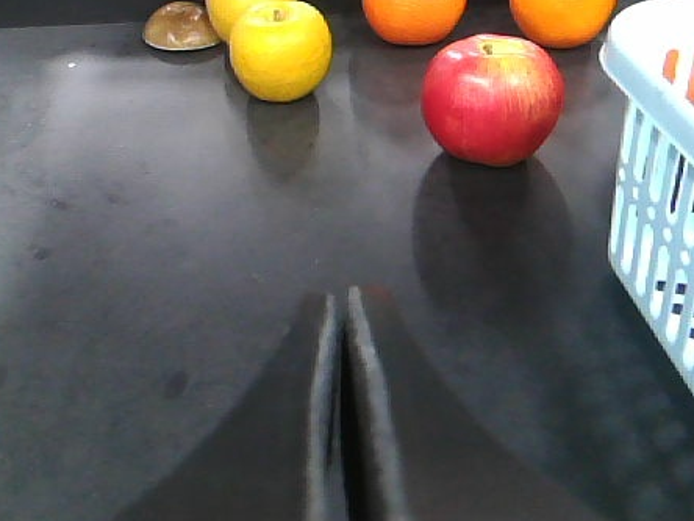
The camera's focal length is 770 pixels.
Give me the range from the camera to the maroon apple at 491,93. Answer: 48.8 cm.
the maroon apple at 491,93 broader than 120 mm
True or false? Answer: False.
